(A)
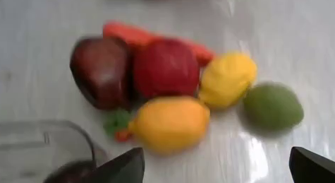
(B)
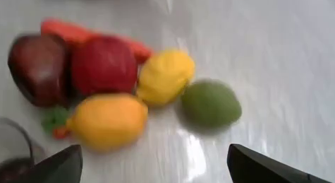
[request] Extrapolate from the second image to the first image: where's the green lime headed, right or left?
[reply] right
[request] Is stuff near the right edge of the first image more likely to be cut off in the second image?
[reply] no
